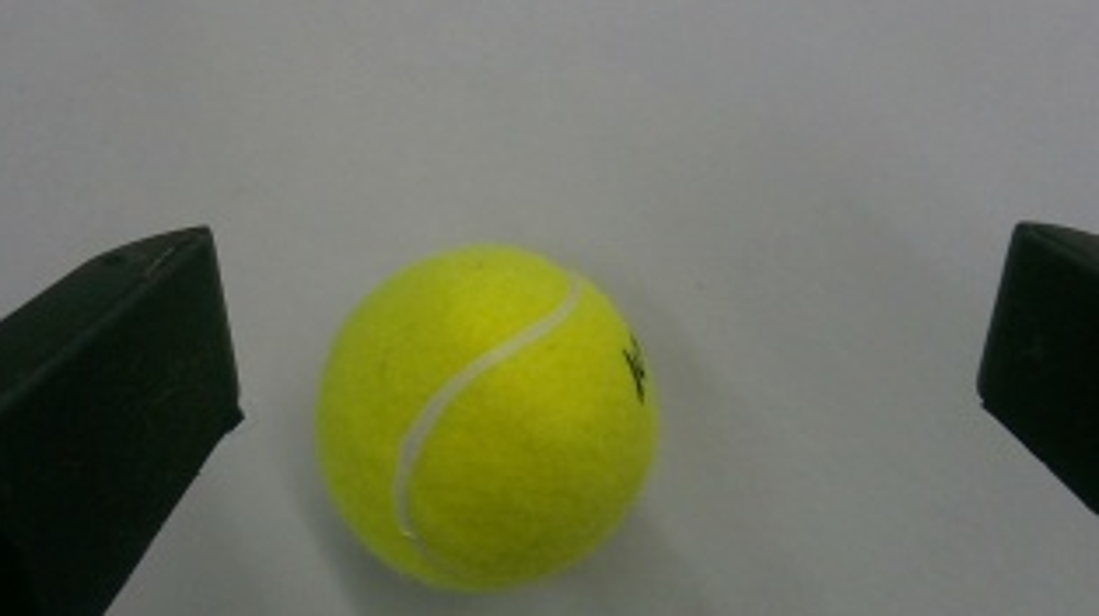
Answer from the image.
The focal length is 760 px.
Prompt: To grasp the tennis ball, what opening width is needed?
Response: approx. 0.06m

